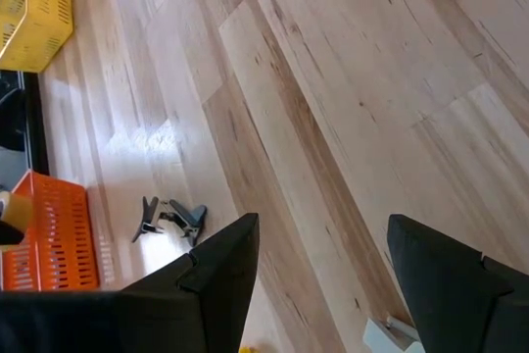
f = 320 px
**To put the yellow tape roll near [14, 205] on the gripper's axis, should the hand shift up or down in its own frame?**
Down.

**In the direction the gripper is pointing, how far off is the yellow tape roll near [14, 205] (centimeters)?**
20.1 centimetres.

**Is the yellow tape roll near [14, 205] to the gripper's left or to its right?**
Left.

